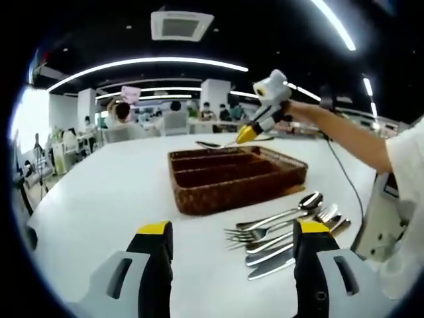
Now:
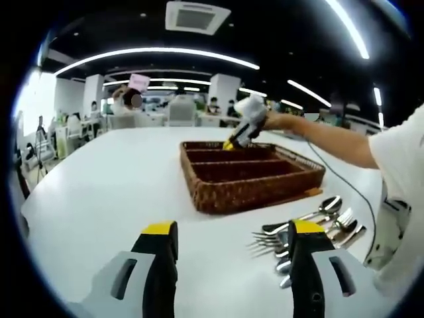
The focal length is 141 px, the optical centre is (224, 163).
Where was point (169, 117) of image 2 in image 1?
[164, 126]
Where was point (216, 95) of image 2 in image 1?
[208, 100]
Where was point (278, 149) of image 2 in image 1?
[262, 150]
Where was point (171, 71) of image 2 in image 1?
[162, 80]
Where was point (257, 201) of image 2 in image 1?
[234, 201]
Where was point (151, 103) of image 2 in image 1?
[144, 113]
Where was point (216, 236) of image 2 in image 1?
[195, 233]
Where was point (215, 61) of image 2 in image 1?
[204, 67]
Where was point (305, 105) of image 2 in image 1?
hidden
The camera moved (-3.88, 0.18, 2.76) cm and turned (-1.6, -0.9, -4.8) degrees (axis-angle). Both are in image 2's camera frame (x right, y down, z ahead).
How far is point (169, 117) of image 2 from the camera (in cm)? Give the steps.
In image 1: (164, 126)
Lens distortion: too large to triangulate
Estimated depth ≈ 202.7 cm
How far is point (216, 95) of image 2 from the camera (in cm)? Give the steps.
In image 1: (208, 100)
Lens distortion: too large to triangulate
Estimated depth ≈ 380.9 cm
